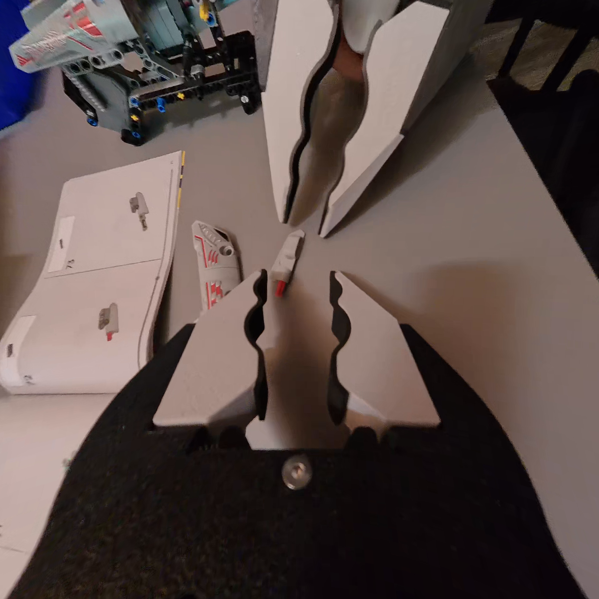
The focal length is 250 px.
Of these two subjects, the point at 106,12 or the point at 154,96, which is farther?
the point at 154,96

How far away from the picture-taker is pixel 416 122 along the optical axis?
168 mm

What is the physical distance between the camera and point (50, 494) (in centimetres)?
14.8

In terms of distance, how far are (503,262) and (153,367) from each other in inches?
6.67

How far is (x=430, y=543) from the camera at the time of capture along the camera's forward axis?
4.1 centimetres

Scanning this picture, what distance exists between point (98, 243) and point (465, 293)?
272mm

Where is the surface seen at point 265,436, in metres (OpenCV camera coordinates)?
(-0.019, 0.077, 0.141)

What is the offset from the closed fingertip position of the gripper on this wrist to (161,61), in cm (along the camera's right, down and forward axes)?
(-10.4, -16.5, 3.7)

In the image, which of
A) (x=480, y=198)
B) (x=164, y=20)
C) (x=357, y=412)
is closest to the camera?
(x=357, y=412)

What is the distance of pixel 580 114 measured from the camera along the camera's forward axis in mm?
202

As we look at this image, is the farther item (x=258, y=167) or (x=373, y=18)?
(x=258, y=167)

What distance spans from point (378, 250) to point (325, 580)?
0.469 ft

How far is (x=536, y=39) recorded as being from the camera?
0.949 m

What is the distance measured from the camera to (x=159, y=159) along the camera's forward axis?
21.8 centimetres

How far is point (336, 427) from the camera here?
0.440 feet

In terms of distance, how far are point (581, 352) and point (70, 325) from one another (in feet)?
0.989

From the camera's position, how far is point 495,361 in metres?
0.124

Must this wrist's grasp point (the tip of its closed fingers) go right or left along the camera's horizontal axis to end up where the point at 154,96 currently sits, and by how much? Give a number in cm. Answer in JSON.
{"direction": "left", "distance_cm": 11.2}

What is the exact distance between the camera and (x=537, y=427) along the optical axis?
0.114m

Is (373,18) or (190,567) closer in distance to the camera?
(190,567)

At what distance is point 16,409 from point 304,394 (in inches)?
7.75

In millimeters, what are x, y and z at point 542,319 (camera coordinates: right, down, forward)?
(120, 10, 124)

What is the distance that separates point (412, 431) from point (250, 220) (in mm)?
161

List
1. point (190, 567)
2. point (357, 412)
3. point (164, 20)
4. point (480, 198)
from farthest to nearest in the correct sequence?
point (164, 20) → point (480, 198) → point (357, 412) → point (190, 567)

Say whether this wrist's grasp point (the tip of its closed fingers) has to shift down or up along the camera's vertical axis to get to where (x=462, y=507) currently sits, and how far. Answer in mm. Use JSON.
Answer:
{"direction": "down", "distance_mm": 52}

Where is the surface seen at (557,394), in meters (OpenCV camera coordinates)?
(0.118, 0.044, 0.115)

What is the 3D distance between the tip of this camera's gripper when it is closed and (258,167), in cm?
9.9
